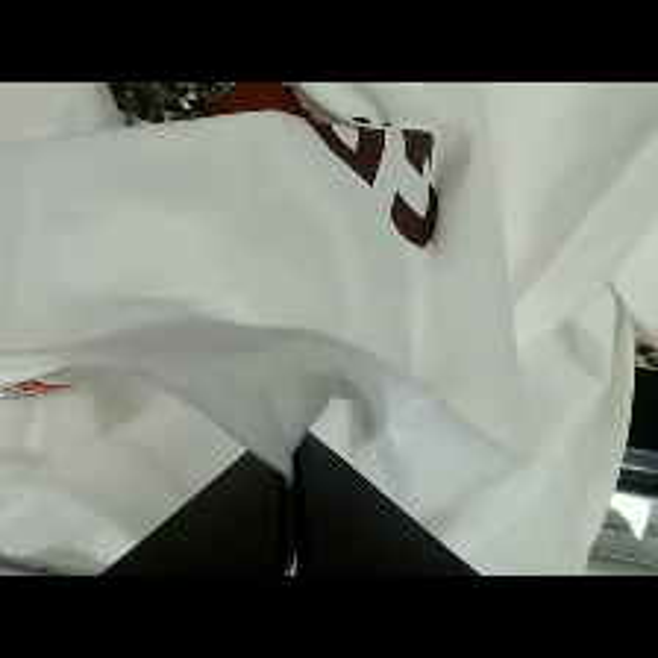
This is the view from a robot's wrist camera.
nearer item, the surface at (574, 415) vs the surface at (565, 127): the surface at (565, 127)
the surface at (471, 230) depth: 29.8 cm
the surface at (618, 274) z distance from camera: 29.2 cm
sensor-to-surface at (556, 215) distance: 29.0 cm
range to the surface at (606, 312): 30.1 cm
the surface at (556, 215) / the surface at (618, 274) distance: 3.7 cm
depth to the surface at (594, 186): 27.9 cm
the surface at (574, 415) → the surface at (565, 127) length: 13.5 cm
